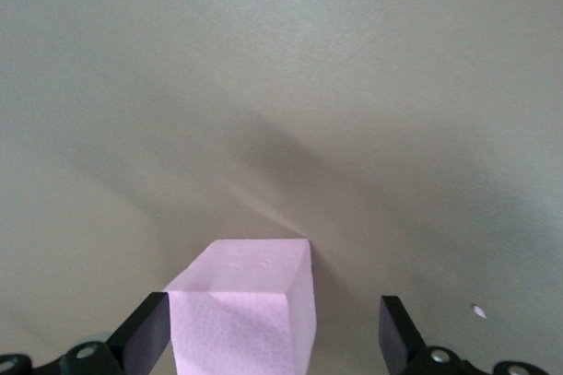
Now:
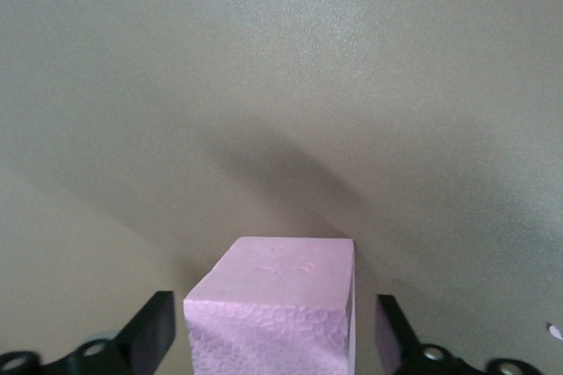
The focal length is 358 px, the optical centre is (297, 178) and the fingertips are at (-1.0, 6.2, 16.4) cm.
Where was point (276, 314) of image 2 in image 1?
[234, 300]
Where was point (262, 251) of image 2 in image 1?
[231, 251]
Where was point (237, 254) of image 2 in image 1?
[210, 254]
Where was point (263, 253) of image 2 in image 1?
[231, 253]
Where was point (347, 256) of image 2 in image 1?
[300, 253]
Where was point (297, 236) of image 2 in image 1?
[262, 238]
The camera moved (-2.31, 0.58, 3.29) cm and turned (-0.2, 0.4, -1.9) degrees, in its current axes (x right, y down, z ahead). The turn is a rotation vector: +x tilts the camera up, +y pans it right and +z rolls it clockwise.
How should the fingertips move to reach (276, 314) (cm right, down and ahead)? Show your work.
Same point in image 1: (234, 300)
Lens distortion: small
Corrected for the turn = (234, 300) rotated by (0.2, -0.4, 1.9) degrees = (228, 297)
Shift in x = 228 - 276 = -48 px
Pixels from centre = 228 - 297 = -69 px
Depth = (focal length * move right - pixels from centre * move ahead) / shift = (358 * (-2.31) - (-69) * 3.29) / (-48) = (-826.98 - (-227.01)) / (-48) = -599.97 / (-48) = 12.5 cm
Right of the camera = (x - centre x) * depth / focal length = (276 - 297) * 12.5 / 358 = -0.7 cm
Down from the camera = (y - centre y) * depth / focal length = (314 - 178) * 12.5 / 358 = 4.7 cm
From the fingertips = (right, down, depth) - fingertips = (-0.7, 4.7, 12.5) - (-1.0, 6.2, 16.4) = (0.3, -1.5, -3.9) cm
Is that point where the fingertips would close? maybe
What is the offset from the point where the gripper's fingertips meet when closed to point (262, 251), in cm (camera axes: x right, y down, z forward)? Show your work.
Same point in image 1: (231, 251)
Lens distortion: small
Corrected for the turn = (231, 251) rotated by (0.2, -0.4, 1.9) degrees = (226, 248)
Shift in x = 226 - 262 = -36 px
Pixels from centre = 226 - 297 = -71 px
Depth = (focal length * move right - pixels from centre * move ahead) / shift = (358 * (-2.31) - (-71) * 3.29) / (-36) = (-826.98 - (-233.59)) / (-36) = -593.39 / (-36) = 16.5 cm
Right of the camera = (x - centre x) * depth / focal length = (262 - 297) * 16.5 / 358 = -1.6 cm
Down from the camera = (y - centre y) * depth / focal length = (251 - 178) * 16.5 / 358 = 3.4 cm
From the fingertips = (right, down, depth) - fingertips = (-1.6, 3.4, 16.5) - (-1.0, 6.2, 16.4) = (-0.6, -2.8, 0.1) cm
Is that point where the fingertips would close? no
